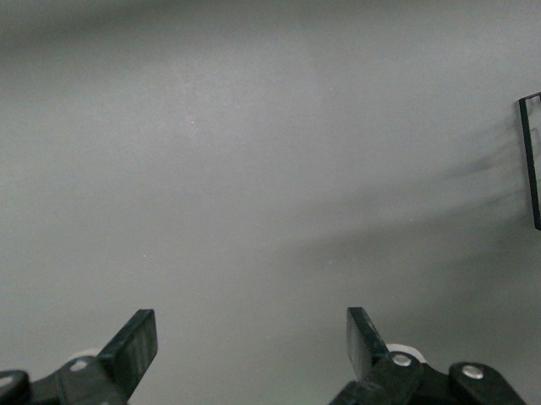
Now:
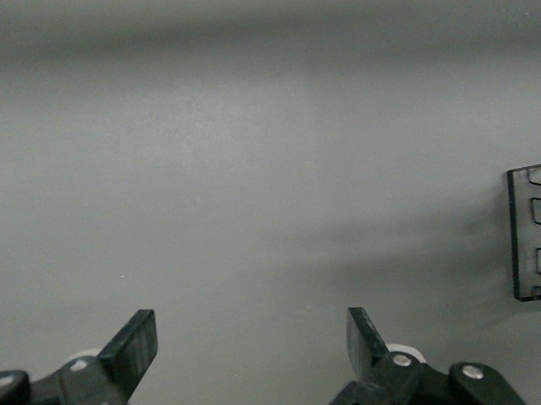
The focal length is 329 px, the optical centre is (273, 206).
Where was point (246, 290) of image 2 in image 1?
[267, 254]
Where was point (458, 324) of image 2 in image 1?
[481, 262]
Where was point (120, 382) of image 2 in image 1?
on the gripper
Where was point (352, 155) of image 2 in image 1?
[357, 104]
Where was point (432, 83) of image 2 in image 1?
[433, 16]
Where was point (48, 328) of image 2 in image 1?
[80, 314]
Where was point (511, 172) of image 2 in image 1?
[524, 100]
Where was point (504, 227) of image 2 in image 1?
[520, 158]
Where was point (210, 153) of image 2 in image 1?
[214, 120]
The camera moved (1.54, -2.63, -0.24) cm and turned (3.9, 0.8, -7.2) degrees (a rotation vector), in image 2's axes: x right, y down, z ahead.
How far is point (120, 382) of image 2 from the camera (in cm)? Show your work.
In image 1: it moves with the camera, so can't triangulate
Estimated depth ~ 11.9 cm
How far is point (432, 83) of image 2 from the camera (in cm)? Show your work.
In image 1: (433, 16)
Lens distortion: small
With the camera's turn undone = (433, 16) rotated by (-3.9, -0.8, 7.2) degrees = (442, 66)
Disparity in y = 66 - 83 = -17 px
Pixels from centre = 66 - 206 = -140 px
Depth = (focal length * move down - pixels from centre * move ahead) / disparity = (329 * (-2.63) - (-140) * (-0.24)) / (-17) = (-865.27 - 33.6) / (-17) = -898.87 / (-17) = 52.9 cm
